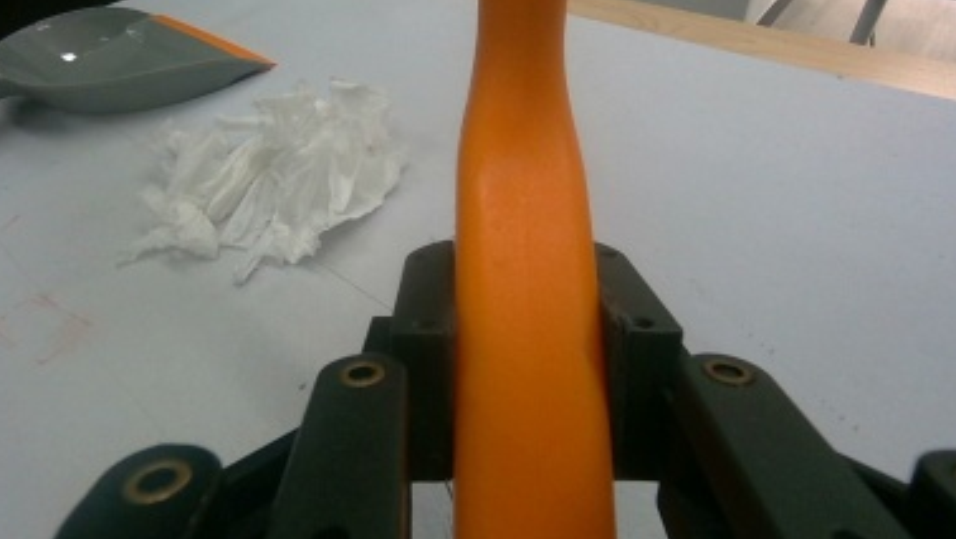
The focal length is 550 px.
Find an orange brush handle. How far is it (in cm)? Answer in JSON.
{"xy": [534, 512], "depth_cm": 7.0}
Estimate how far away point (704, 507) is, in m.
0.07
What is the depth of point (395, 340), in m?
0.08
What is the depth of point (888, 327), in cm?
21.3
